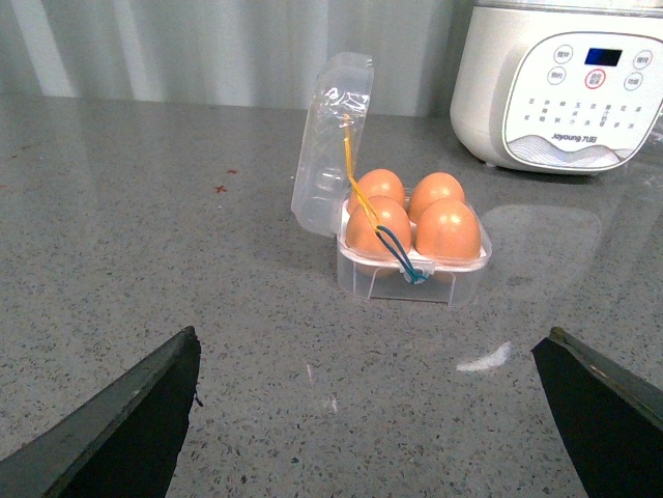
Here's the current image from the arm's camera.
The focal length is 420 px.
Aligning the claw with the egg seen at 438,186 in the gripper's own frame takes 0.068 metres to the right and 0.035 metres down.
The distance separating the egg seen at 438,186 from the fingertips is 0.215 metres.
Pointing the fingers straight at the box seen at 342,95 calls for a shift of 0.003 metres to the left and 0.034 metres up.
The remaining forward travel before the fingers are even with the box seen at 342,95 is 0.147 metres.
